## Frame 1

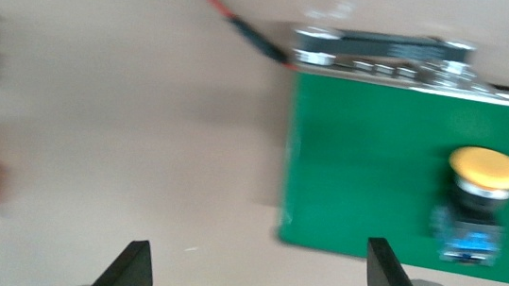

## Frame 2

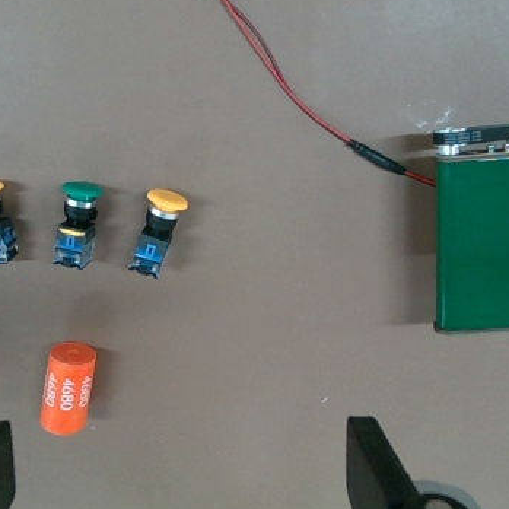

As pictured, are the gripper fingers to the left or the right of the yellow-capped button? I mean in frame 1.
left
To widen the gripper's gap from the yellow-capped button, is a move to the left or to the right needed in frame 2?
right
